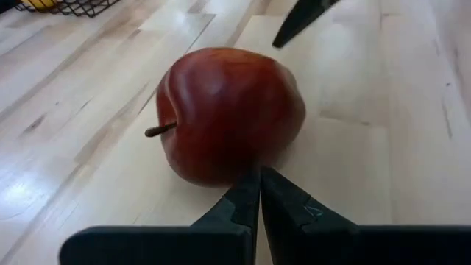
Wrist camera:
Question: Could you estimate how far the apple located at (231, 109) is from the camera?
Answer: 99 millimetres

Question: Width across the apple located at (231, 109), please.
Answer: 71 millimetres

